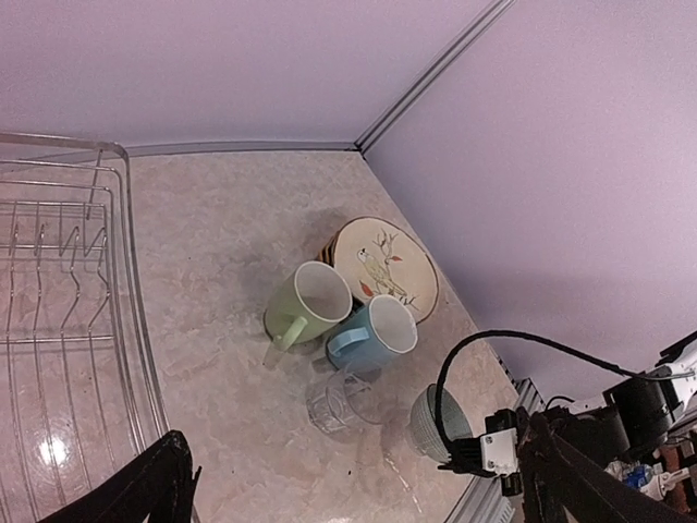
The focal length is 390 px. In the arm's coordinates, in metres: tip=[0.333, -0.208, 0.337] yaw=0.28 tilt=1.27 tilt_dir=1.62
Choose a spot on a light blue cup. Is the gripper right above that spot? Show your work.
Light blue cup: at (371, 337)
Where the gripper would land: (154, 500)
Gap right in the image ≈ 0.192 m
Gap up in the image ≈ 0.212 m
Image right, in the arm's axes = (cos(yaw), sin(yaw)) = (cos(0.28), sin(0.28)) = (0.961, 0.276)
Image up, in the arm's axes = (-sin(yaw), cos(yaw)) = (-0.276, 0.961)
Move = gap right × image right + gap up × image up = 0.192 × (0.961, 0.276) + 0.212 × (-0.276, 0.961) = (0.126, 0.257) m
Target = tip + move = (0.333, -0.208) + (0.126, 0.257) = (0.459, 0.049) m
Distance to move = √(0.126² + 0.257²) = 0.286 m
Lined up (within 0.02 m)? 0.286 ≥ 0.02, so no
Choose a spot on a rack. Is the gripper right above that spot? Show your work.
Rack: at (81, 405)
Where the gripper would land: (154, 500)
Gap right in the image ≈ -0.093 m
Gap up in the image ≈ 0.072 m
Image right, in the arm's axes = (cos(yaw), sin(yaw)) = (cos(0.28), sin(0.28)) = (0.961, 0.276)
Image up, in the arm's axes = (-sin(yaw), cos(yaw)) = (-0.276, 0.961)
Move = gap right × image right + gap up × image up = -0.093 × (0.961, 0.276) + 0.072 × (-0.276, 0.961) = (-0.109, 0.044) m
Target = tip + move = (0.333, -0.208) + (-0.109, 0.044) = (0.224, -0.164) m
Distance to move = √((-0.109)² + 0.044²) = 0.118 m
Lined up (within 0.02 m)? 0.118 ≥ 0.02, so no
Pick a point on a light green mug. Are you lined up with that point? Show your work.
Light green mug: at (325, 299)
Where the gripper would land: (154, 500)
Gap right in the image ≈ 0.146 m
Gap up in the image ≈ 0.269 m
Image right, in the arm's axes = (cos(yaw), sin(yaw)) = (cos(0.28), sin(0.28)) = (0.961, 0.276)
Image up, in the arm's axes = (-sin(yaw), cos(yaw)) = (-0.276, 0.961)
Move = gap right × image right + gap up × image up = 0.146 × (0.961, 0.276) + 0.269 × (-0.276, 0.961) = (0.066, 0.299) m
Target = tip + move = (0.333, -0.208) + (0.066, 0.299) = (0.399, 0.091) m
Distance to move = √(0.066² + 0.299²) = 0.306 m
Lined up (within 0.02 m)? 0.306 ≥ 0.02, so no
